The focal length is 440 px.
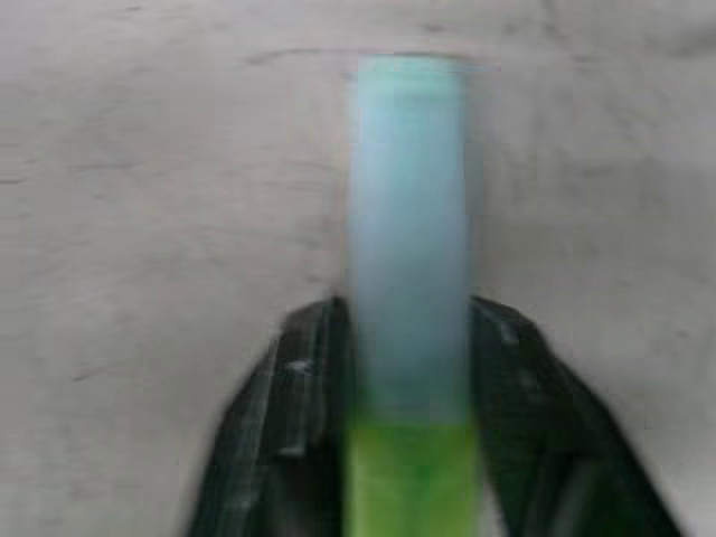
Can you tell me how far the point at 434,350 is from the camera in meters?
0.085

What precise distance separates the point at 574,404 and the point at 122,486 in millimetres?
87

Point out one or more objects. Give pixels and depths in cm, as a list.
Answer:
- highlighter [411, 247]: 8.7 cm

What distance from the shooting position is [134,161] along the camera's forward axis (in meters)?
0.097

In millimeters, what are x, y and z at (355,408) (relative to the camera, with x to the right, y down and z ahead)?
(1, 26, 83)

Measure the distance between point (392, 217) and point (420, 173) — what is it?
10 mm

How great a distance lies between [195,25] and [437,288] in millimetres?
82

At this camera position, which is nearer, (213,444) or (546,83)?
(213,444)

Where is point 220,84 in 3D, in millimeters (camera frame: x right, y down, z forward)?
(-30, -43, 100)

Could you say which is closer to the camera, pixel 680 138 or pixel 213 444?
pixel 213 444

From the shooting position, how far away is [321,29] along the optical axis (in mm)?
103

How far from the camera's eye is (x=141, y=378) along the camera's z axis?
0.302 feet

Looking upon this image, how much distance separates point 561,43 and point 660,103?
2.9cm

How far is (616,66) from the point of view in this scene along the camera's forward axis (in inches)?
4.21

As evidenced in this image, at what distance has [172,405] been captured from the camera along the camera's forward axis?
92 millimetres

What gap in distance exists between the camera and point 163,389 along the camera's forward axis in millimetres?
92

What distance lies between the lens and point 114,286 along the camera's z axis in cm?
9.4
